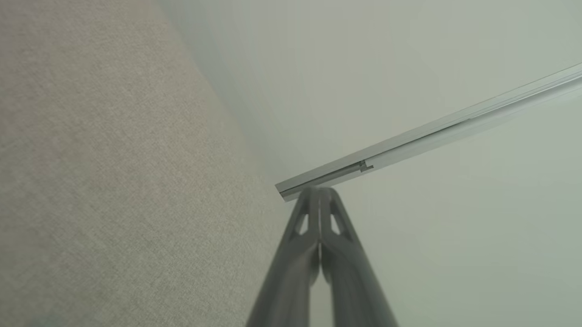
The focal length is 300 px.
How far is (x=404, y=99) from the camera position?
2.143ft

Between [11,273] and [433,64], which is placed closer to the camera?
[11,273]

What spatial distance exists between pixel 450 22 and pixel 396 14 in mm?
112

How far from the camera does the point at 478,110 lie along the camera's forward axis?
2.143 feet

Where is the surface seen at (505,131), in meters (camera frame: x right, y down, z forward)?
(0.516, -0.078, 0.667)

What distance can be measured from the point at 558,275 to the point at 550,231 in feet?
0.663

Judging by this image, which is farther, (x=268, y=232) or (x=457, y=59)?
(x=457, y=59)

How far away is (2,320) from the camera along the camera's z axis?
0.416 feet

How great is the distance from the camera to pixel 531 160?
2.265 feet

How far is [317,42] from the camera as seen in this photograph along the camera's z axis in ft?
2.019

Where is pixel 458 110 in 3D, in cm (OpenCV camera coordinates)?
(38.6, -12.4, 65.5)

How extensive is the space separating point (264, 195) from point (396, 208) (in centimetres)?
50.5

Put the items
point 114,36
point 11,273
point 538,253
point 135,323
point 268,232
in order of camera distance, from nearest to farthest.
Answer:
1. point 11,273
2. point 135,323
3. point 114,36
4. point 268,232
5. point 538,253

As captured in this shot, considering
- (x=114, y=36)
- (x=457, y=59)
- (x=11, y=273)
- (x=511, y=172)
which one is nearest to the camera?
(x=11, y=273)

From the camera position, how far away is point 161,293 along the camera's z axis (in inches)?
7.79

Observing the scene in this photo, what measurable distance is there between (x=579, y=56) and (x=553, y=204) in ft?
1.306

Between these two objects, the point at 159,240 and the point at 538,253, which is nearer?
the point at 159,240

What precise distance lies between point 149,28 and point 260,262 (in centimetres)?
26.7

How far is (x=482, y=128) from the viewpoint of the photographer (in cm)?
67.0

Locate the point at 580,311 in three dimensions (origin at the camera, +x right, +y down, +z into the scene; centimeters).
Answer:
(101.9, 52.4, 90.1)

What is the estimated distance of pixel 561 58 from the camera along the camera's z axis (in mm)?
577

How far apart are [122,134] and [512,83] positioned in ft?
2.423

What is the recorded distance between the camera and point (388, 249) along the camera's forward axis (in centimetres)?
85.2
